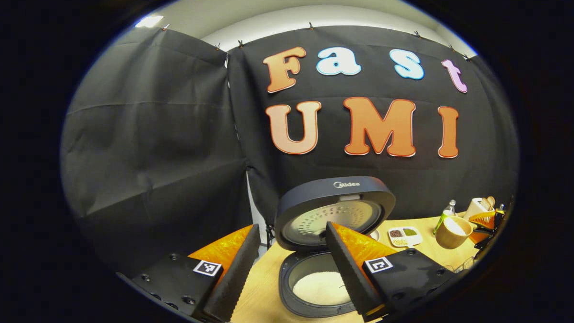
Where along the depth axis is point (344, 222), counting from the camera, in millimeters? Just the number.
283
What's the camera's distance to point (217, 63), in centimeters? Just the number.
82.4
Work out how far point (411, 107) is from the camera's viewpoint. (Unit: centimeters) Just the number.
53.8
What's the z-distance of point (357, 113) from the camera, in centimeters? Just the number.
67.4
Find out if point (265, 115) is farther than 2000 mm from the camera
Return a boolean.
false
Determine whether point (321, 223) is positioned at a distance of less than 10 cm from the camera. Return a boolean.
false
